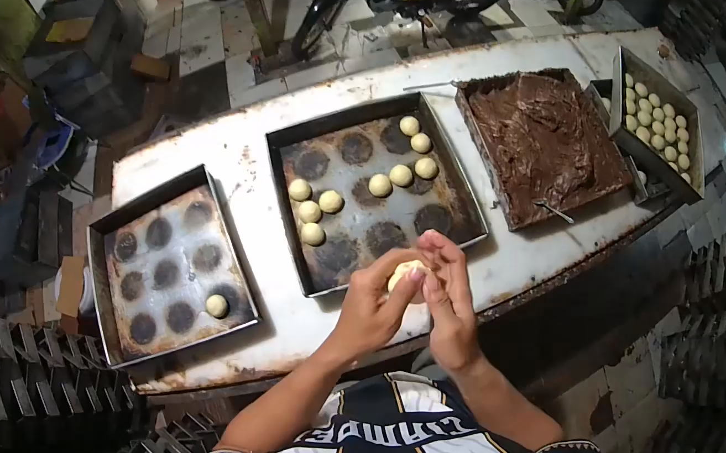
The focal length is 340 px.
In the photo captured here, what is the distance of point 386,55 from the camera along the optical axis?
7.619 ft

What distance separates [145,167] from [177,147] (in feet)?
0.416

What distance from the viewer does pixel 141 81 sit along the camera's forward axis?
2.161 meters

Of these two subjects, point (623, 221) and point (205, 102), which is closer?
point (623, 221)

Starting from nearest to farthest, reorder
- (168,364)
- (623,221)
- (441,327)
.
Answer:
1. (441,327)
2. (168,364)
3. (623,221)

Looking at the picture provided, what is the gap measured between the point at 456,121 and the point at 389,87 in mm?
211

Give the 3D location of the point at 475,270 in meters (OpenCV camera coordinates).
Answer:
(0.265, 0.107, 0.770)

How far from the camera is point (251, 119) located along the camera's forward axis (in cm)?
88.7

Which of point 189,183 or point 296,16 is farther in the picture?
point 296,16

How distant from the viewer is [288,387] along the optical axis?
374mm

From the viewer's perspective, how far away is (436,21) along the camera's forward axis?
234.7 centimetres

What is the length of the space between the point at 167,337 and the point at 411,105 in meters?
0.873

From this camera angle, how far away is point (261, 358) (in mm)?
698

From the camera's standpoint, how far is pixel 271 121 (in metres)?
0.882

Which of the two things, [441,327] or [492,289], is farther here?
[492,289]

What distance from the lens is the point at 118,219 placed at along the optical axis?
75.7cm

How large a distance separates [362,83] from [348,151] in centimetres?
23.2

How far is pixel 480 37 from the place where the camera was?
94.67 inches

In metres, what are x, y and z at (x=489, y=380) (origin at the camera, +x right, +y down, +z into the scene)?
(0.150, 0.183, 0.352)

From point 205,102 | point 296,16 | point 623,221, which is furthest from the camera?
point 296,16

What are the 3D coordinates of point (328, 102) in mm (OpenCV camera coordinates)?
(-94, -344, 896)

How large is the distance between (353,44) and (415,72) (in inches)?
60.82

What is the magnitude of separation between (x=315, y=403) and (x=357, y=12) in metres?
2.531
